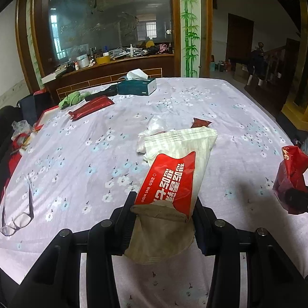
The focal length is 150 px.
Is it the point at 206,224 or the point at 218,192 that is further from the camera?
the point at 218,192

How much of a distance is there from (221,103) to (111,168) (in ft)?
1.44

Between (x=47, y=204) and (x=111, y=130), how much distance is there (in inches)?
10.21

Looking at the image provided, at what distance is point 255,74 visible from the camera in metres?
2.35

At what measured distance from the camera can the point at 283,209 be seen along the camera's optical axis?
18.1 centimetres

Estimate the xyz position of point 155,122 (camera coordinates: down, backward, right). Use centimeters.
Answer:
(-7.2, -32.6, 0.3)

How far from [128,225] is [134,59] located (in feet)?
3.75

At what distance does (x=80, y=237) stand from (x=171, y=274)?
6.28 inches

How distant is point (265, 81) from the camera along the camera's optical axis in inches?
87.53

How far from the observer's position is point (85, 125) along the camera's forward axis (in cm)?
43.5

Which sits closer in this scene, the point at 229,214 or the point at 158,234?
the point at 158,234

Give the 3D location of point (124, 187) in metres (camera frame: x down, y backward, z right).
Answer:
(0.063, -0.264, -0.055)

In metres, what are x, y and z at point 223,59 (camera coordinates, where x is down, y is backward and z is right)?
(-3.099, -3.607, 2.188)

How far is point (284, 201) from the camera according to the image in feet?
0.35

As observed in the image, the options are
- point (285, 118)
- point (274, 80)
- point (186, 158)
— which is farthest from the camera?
point (274, 80)

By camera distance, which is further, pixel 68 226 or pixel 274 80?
pixel 274 80

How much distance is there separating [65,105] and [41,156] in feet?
1.07

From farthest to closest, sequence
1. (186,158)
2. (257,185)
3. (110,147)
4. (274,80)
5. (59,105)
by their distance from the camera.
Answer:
1. (274,80)
2. (59,105)
3. (110,147)
4. (257,185)
5. (186,158)

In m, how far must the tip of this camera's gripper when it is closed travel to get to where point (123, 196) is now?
0.14

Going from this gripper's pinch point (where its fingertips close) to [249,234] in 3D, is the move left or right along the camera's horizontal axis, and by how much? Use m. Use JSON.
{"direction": "right", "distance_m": 0.046}

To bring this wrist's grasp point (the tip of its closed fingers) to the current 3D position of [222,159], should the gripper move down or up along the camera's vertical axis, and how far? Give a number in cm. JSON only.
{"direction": "up", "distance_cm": 2.6}

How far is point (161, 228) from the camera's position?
0.279 feet

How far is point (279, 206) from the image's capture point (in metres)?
0.19

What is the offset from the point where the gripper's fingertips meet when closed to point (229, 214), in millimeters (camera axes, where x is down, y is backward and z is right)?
(62, -74, 116)

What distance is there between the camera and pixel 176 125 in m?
0.39

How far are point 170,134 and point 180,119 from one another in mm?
282

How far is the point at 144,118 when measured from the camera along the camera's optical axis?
424 mm
